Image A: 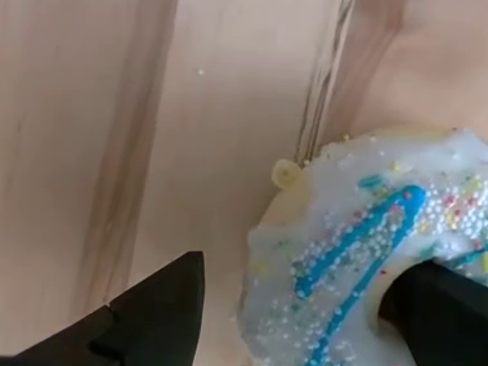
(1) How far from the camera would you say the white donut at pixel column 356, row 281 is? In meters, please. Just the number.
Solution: 0.084
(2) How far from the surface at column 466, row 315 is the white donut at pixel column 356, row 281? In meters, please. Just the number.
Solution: 0.021
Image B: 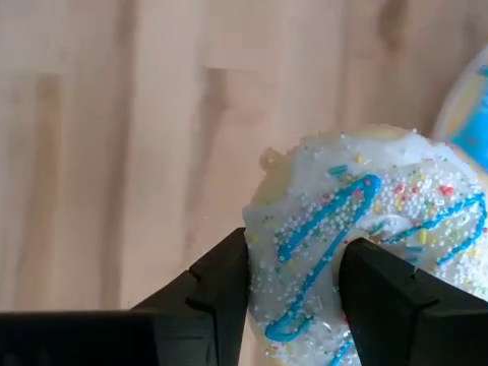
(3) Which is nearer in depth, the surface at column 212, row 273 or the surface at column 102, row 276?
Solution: surface at column 212, row 273
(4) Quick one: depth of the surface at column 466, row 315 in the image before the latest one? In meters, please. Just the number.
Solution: 0.071
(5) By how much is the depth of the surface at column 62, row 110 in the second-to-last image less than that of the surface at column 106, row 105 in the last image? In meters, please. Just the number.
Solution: 0.099
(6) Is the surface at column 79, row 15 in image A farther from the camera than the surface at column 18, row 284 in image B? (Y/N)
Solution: N
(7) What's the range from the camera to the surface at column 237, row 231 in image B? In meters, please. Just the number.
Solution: 0.101
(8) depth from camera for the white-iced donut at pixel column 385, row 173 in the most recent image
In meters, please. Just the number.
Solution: 0.082
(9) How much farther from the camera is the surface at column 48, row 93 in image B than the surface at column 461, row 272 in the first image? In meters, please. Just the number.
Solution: 0.127
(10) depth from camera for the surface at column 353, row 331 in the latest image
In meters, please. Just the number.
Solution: 0.085
